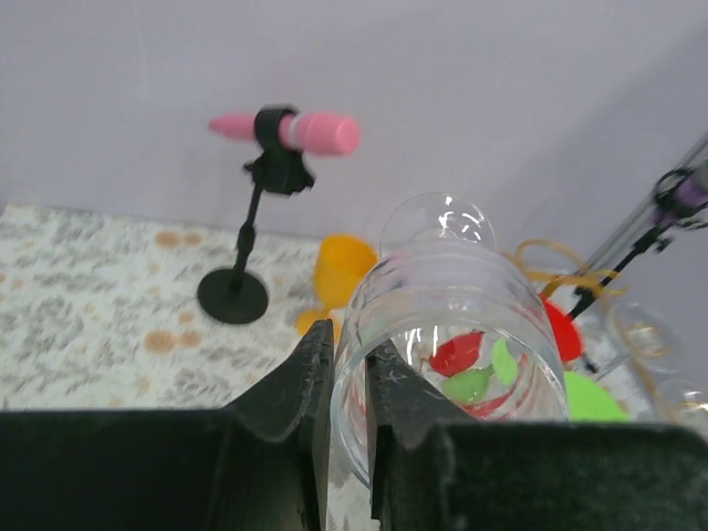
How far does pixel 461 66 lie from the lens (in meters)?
0.692

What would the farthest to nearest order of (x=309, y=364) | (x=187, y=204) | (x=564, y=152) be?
(x=564, y=152) > (x=187, y=204) > (x=309, y=364)

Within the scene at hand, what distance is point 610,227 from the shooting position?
102.7 cm

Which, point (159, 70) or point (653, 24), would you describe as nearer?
point (159, 70)

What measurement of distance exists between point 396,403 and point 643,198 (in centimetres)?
108.4

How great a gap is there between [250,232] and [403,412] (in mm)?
589

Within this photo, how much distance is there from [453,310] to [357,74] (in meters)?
0.614

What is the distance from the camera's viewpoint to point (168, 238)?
78.3cm

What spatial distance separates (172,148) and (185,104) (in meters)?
0.078

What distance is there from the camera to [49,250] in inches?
27.32

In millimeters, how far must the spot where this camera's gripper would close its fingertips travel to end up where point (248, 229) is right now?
515

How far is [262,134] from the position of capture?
0.524 meters

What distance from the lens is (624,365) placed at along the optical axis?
92.9 centimetres

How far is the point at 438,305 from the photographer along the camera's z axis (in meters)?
0.129

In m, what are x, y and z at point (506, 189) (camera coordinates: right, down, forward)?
(0.285, -0.142, 0.890)

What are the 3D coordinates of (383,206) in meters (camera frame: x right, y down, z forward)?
(0.053, -0.107, 0.868)

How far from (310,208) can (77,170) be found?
363 millimetres

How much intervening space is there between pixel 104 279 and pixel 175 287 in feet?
0.322

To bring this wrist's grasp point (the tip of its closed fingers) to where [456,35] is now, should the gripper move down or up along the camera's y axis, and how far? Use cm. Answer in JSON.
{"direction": "up", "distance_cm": 33.8}

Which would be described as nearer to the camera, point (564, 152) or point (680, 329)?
point (564, 152)

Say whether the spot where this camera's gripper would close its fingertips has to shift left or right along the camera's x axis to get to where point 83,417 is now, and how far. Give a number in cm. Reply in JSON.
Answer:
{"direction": "left", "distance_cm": 1.8}

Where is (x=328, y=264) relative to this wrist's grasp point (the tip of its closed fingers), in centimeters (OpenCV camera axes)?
(-3.2, -2.1, 47.5)

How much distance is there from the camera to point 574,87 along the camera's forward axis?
751mm

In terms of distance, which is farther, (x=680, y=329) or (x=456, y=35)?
(x=680, y=329)

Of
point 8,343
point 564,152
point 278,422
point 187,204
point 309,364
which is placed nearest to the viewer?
point 278,422

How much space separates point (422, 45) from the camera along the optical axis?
660 millimetres

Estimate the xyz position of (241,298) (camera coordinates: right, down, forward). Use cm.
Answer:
(-17.2, 5.0, 72.9)
